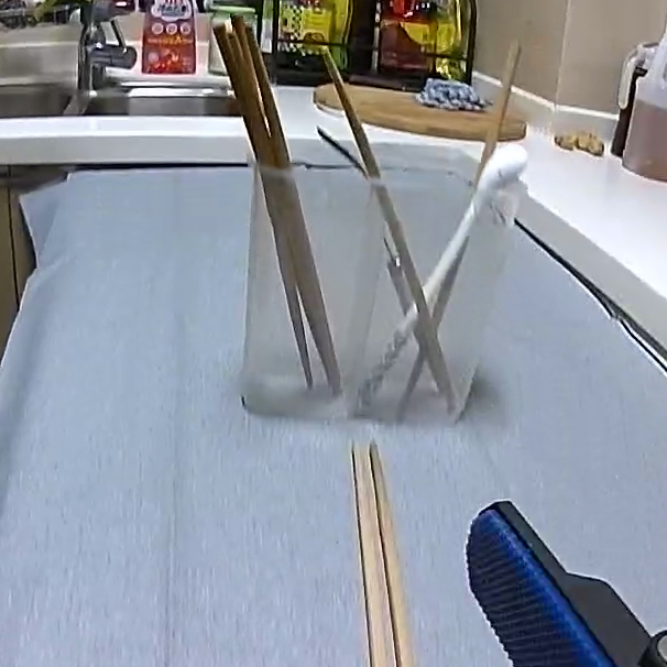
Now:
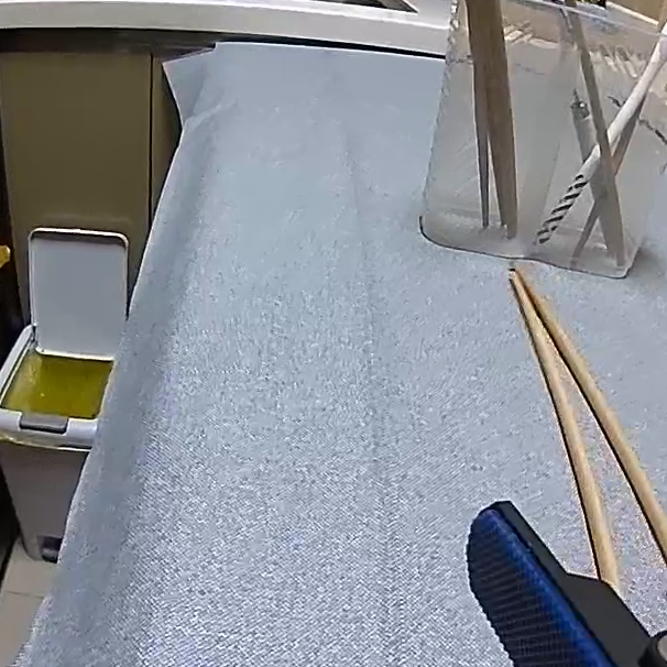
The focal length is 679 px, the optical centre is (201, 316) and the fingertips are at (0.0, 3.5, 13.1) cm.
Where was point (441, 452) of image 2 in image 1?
[231, 662]
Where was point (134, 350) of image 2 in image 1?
out of view
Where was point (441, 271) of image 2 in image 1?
[256, 449]
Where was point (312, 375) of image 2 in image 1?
[114, 592]
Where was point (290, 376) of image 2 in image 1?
[93, 595]
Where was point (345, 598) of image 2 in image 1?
out of view
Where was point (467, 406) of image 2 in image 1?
[263, 608]
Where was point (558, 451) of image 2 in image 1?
[356, 645]
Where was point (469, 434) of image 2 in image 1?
[262, 639]
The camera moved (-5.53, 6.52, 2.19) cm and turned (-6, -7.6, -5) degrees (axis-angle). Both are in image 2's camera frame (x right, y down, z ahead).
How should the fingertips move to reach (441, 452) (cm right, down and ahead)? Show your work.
Match in image 1: (231, 662)
Lens distortion: too large to triangulate
Estimated depth ≈ 24.2 cm
Right of the camera ≈ 9.1 cm
Down from the camera ≈ 5.2 cm
Offset = (right, down, depth) − fingertips = (9.1, 5.2, 24.2) − (0.0, 3.5, 13.1) = (9.1, 1.7, 11.1) cm
Would closing now pinch that exact spot? no
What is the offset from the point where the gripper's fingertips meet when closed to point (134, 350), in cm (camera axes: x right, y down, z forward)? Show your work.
Match in image 1: out of view, so can't triangulate
Estimated depth ≈ 30.6 cm
Right of the camera = (x − centre x) × depth / focal length = (134 − 201) × 30.6 / 679 = -3.0 cm
Down from the camera = (y − centre y) × depth / focal length = (350 − 316) × 30.6 / 679 = 1.5 cm
Offset = (right, down, depth) − fingertips = (-3.0, 1.5, 30.6) − (0.0, 3.5, 13.1) = (-3.0, -2.0, 17.5) cm
Would closing now pinch that exact spot? no
